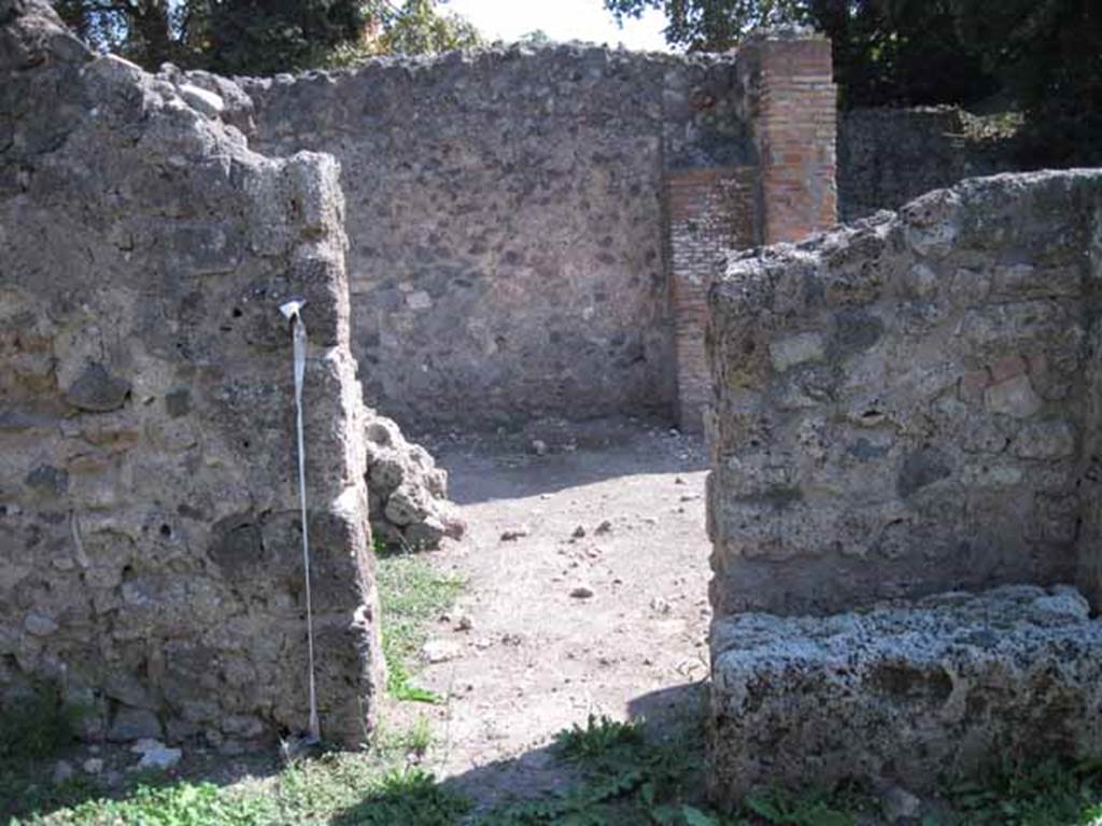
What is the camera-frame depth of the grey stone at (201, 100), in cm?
428.9
